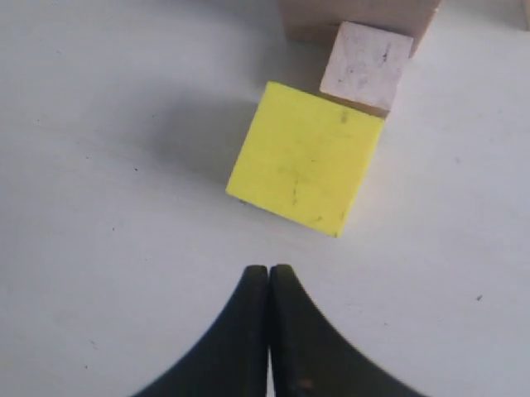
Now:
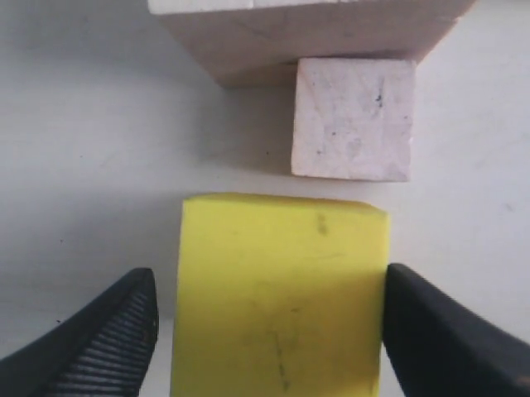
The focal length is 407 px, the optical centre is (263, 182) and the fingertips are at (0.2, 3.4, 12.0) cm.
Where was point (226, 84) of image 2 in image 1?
[288, 36]
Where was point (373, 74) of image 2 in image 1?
[384, 40]
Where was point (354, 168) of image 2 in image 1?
[359, 95]
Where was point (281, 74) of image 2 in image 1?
[328, 34]
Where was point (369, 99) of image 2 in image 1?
[379, 54]
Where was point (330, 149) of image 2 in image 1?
[347, 80]
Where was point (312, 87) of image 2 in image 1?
[346, 40]
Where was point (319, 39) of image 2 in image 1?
[356, 6]
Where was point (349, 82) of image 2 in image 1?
[369, 41]
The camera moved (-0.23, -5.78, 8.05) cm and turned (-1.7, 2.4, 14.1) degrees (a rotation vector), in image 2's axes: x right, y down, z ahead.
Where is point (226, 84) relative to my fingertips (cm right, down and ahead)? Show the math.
Match in image 1: (288, 36)
Lens distortion: small
Without the rotation = (288, 36) rotated by (1.7, -2.4, -14.1) degrees = (233, 23)
Shift in y = 23 - 84 = -61 px
Pixels from centre = 23 - 182 = -159 px
Depth = (focal length * move down - pixels from centre * move ahead) / shift = (407 * (-5.78) - (-159) * 8.05) / (-61) = (-2352.46 - (-1279.95)) / (-61) = -1072.51 / (-61) = 17.6 cm
Right of the camera = (x - centre x) * depth / focal length = (226 - 263) * 17.6 / 407 = -1.6 cm
Down from the camera = (y - centre y) * depth / focal length = (84 - 182) * 17.6 / 407 = -4.2 cm
From the fingertips = (right, down, depth) - fingertips = (-1.6, -4.2, 17.6) - (0.2, 3.4, 12.0) = (-1.8, -7.6, 5.6) cm
If I closed now, would that point be between the fingertips? no
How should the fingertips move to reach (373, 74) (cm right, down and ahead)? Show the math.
Match in image 1: (384, 40)
Lens distortion: small
Without the rotation = (384, 40) rotated by (1.7, -2.4, -14.1) degrees = (328, 5)
Shift in y = 5 - 74 = -69 px
Pixels from centre = 5 - 182 = -177 px
Depth = (focal length * move down - pixels from centre * move ahead) / shift = (407 * (-5.78) - (-177) * 8.05) / (-69) = (-2352.46 - (-1424.85)) / (-69) = -927.61 / (-69) = 13.4 cm
Right of the camera = (x - centre x) * depth / focal length = (373 - 263) * 13.4 / 407 = 3.6 cm
Down from the camera = (y - centre y) * depth / focal length = (74 - 182) * 13.4 / 407 = -3.6 cm
From the fingertips = (right, down, depth) - fingertips = (3.6, -3.6, 13.4) - (0.2, 3.4, 12.0) = (3.4, -7.0, 1.4) cm
If I closed now, would that point be between the fingertips? no
